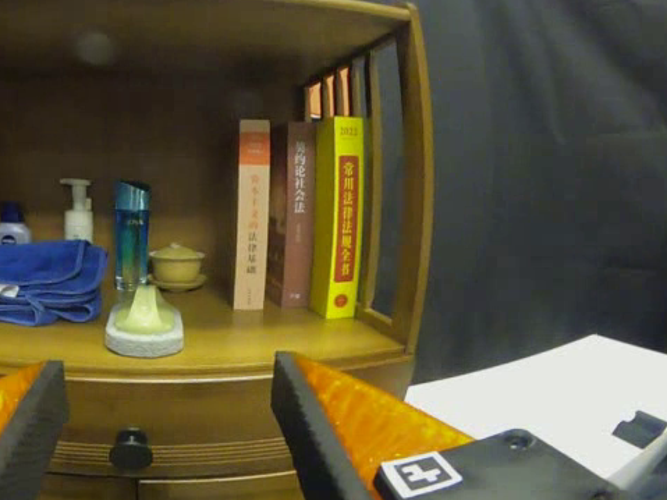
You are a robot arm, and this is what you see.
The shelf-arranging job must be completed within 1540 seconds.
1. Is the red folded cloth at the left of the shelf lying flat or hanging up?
The folded cloth at the left of the shelf is blue rather than red, and it is lying on the shelf.
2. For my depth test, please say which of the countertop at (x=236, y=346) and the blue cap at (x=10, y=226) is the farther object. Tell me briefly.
Looks like the blue cap.
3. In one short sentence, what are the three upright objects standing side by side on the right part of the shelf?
They are books with Chinese characters on their spines.
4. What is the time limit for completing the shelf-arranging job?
1540 seconds
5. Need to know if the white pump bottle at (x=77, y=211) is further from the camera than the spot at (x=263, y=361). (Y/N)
Y
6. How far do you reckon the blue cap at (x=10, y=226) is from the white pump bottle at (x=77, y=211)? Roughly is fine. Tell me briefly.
It's about 11 cm.
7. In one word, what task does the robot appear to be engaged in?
Tidying
